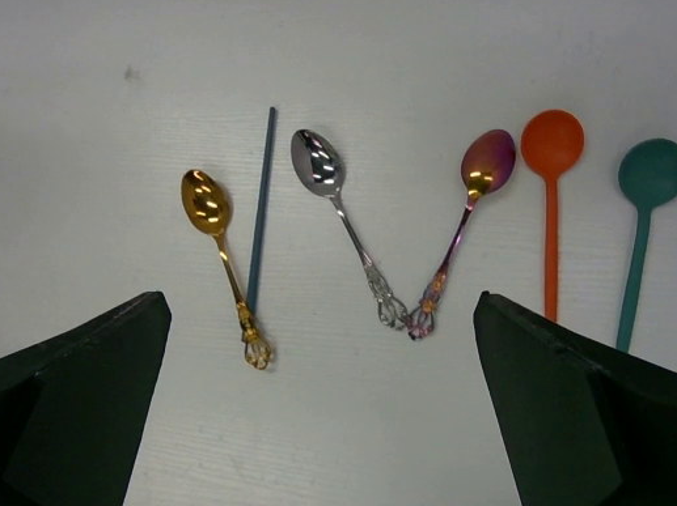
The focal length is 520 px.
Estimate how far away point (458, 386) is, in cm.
36.0
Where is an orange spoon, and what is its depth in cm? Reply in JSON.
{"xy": [553, 135], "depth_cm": 34.8}
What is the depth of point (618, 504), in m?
0.076
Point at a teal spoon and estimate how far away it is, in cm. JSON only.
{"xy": [655, 169], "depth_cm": 33.1}
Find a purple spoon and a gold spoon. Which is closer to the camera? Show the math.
Purple spoon: at (489, 158), depth ~ 35.6 cm
Gold spoon: at (207, 204), depth ~ 39.9 cm
Depths: 35.6 < 39.9
Closer: purple spoon
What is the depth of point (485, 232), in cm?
36.6
